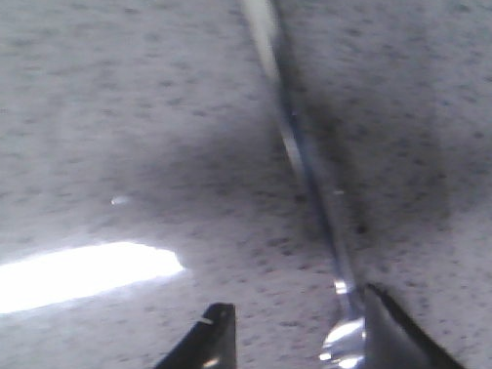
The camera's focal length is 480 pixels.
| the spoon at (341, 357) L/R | right |
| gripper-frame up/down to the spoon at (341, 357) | down by 5 cm |
